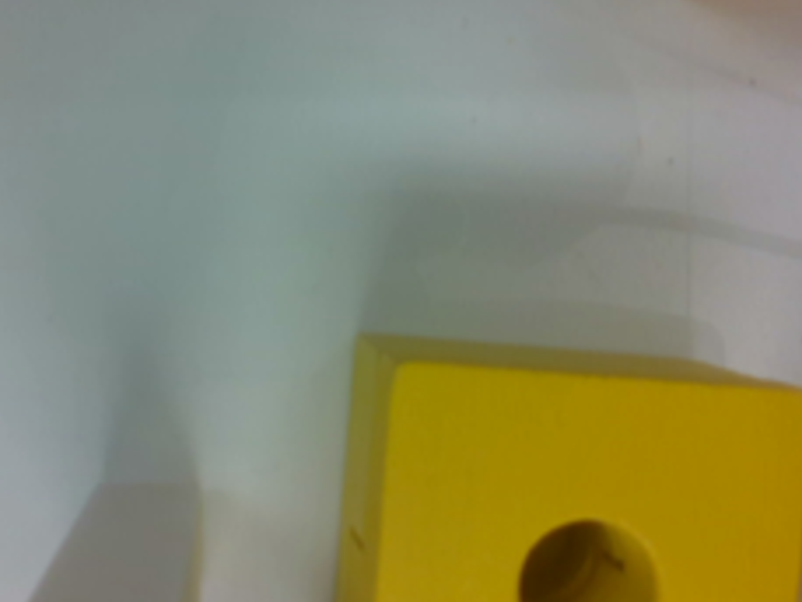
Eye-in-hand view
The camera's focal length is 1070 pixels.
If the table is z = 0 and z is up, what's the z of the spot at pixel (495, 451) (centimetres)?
about 2.8 cm

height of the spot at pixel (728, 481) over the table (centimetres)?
about 2.8 cm

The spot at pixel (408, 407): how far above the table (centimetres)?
about 2.8 cm

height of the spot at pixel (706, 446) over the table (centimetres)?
about 2.8 cm

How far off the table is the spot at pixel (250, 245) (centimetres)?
about 0.0 cm

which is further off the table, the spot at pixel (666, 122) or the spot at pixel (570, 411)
the spot at pixel (570, 411)

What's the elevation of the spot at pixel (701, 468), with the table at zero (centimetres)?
about 2.8 cm

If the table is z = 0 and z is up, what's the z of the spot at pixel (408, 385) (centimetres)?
about 2.8 cm

